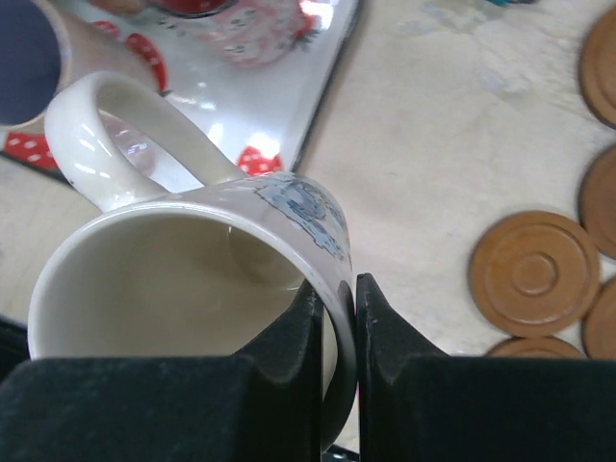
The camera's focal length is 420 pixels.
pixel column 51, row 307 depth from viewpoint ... 122 mm
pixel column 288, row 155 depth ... 362 mm
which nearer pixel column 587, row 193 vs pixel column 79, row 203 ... Pixel column 587, row 193
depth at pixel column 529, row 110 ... 331 mm
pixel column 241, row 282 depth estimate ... 203 mm
